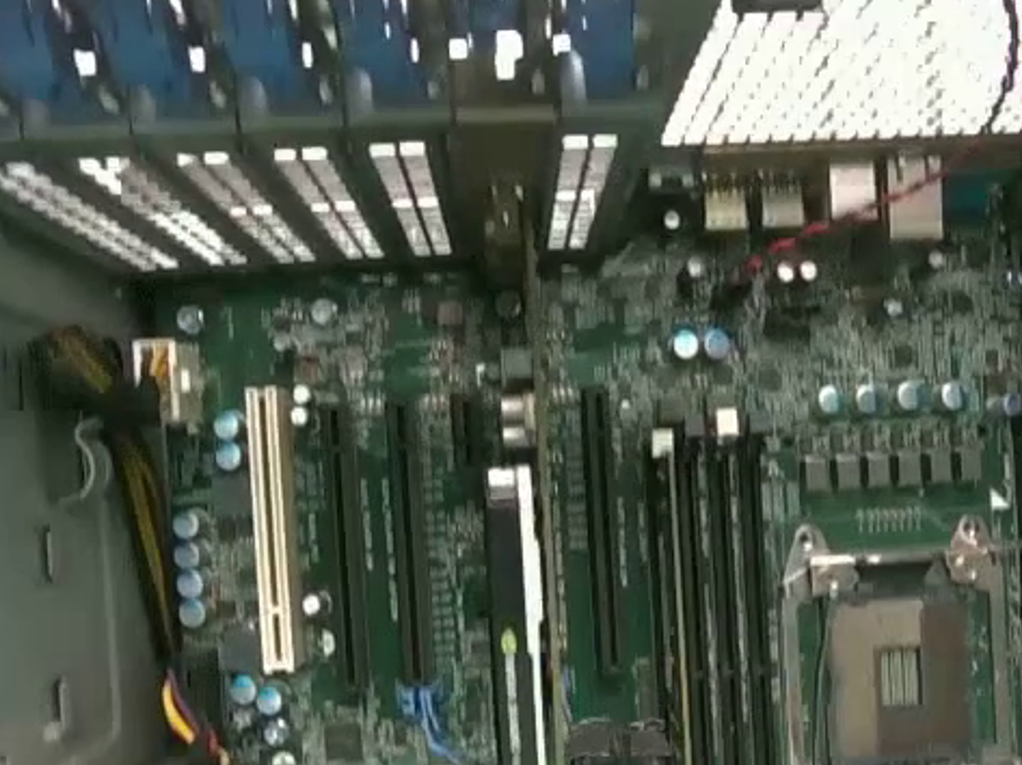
Give an estimate of the distance between the square processor socket at column 899, row 647 and the motherboard at column 692, row 517.
=> roughly 82 mm
I'm about to grab the square processor socket. How wide is it?
=> roughly 47 mm
The square processor socket — depth?
=> roughly 280 mm
